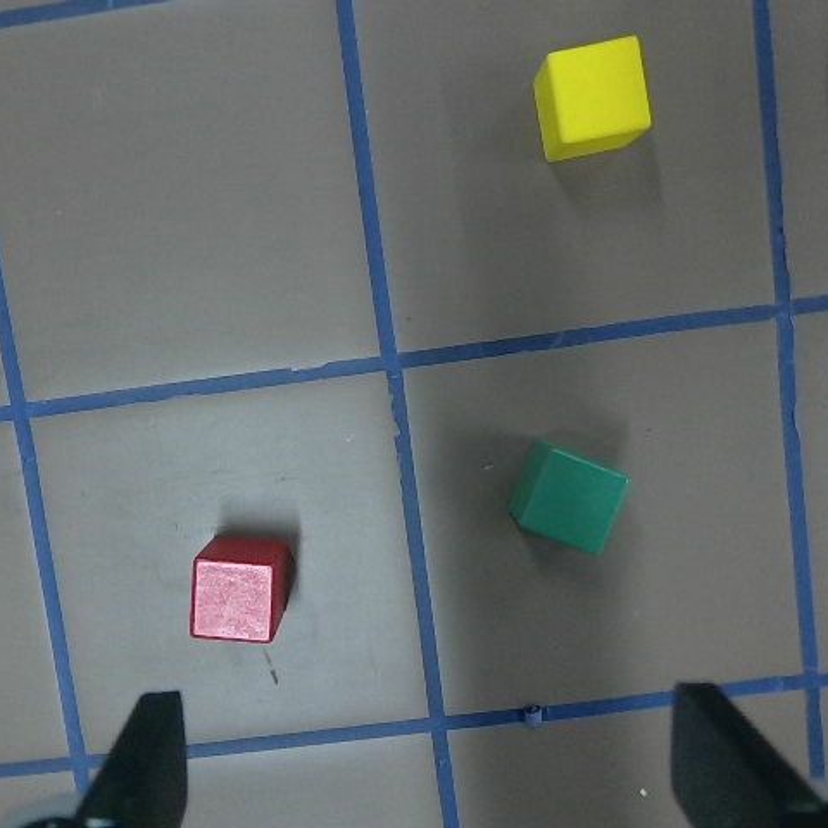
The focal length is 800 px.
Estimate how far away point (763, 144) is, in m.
0.47
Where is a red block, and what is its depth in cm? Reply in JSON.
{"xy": [242, 573], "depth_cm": 46.2}
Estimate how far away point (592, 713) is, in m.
0.52
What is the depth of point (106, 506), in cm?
51.1
